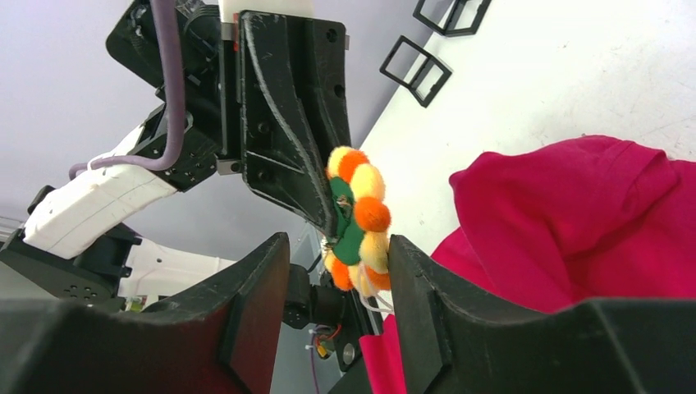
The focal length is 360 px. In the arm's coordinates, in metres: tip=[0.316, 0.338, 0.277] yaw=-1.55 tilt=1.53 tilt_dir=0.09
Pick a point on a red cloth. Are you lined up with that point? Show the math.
Red cloth: pixel (576, 209)
Where the gripper would land, going straight down: (359, 246)
Gap right in the image ≈ 0.023 m
Gap up in the image ≈ 0.077 m
Image right, in the arm's axes = (cos(yaw), sin(yaw)) = (cos(-1.55), sin(-1.55)) = (0.021, -1.000)
Image up, in the arm's axes = (-sin(yaw), cos(yaw)) = (1.000, 0.021)
Move = gap right · image right + gap up · image up = 0.023 · (0.021, -1.000) + 0.077 · (1.000, 0.021) = (0.077, -0.021) m
Target = tip + move = (0.316, 0.338) + (0.077, -0.021) = (0.393, 0.317) m
Distance to move = √(0.077² + (-0.021)²) = 0.080 m
Lined up (within 0.02 m)? 0.080 ≥ 0.02, so no
